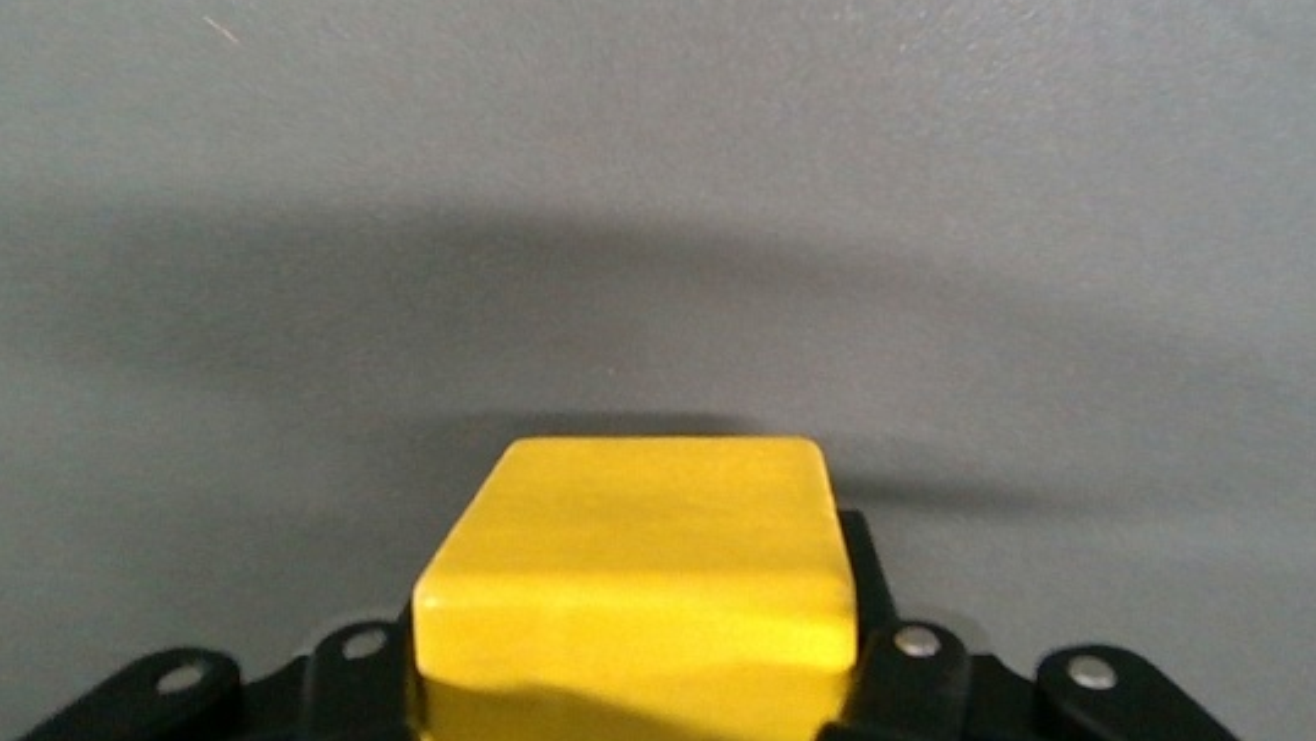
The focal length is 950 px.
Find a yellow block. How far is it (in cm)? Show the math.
Location: (637, 602)
Edges: (414, 629), (854, 629)
Size in the image = 854 − 414 = 440 px
True size ≈ 5.0 cm
Distance = focal length × true size ÷ size in the image = 950 × 5.0 ÷ 440 = 10.8 cm
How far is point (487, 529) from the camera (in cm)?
12.0
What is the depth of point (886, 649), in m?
0.113
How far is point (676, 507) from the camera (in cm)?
12.7
